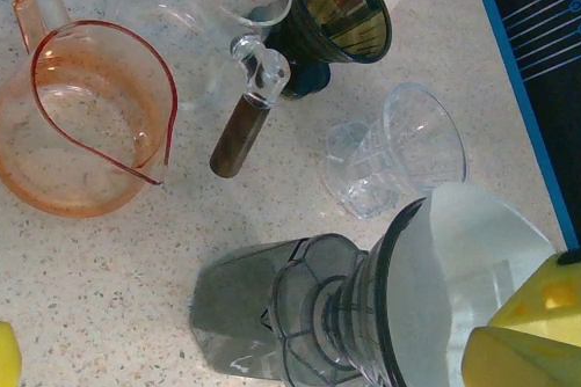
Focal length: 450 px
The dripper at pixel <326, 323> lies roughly 5.6 inches from the fingertips.
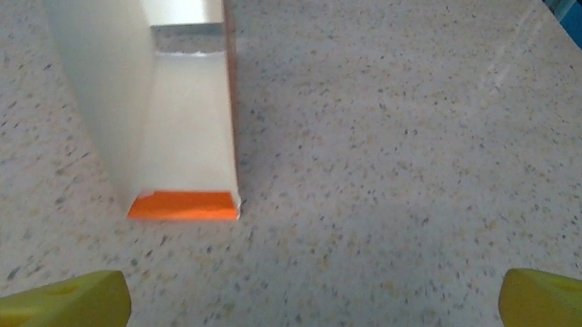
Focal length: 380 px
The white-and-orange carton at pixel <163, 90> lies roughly 7.2 inches from the fingertips.
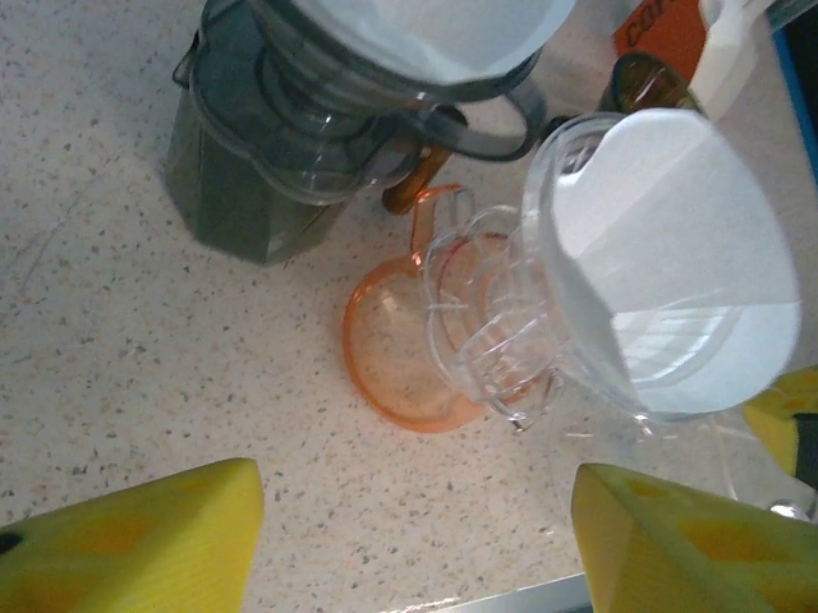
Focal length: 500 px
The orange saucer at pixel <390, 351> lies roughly 7.9 inches from the fingertips.
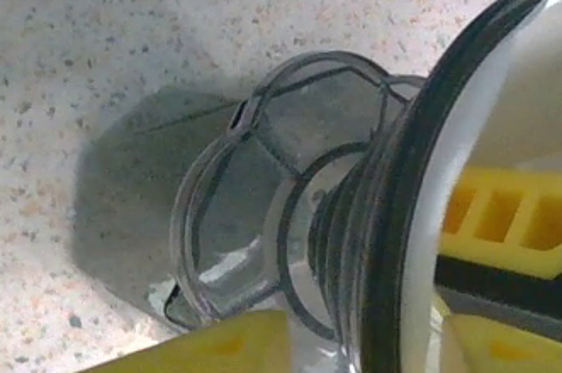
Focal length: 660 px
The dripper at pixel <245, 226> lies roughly 2.5 inches from the fingertips.
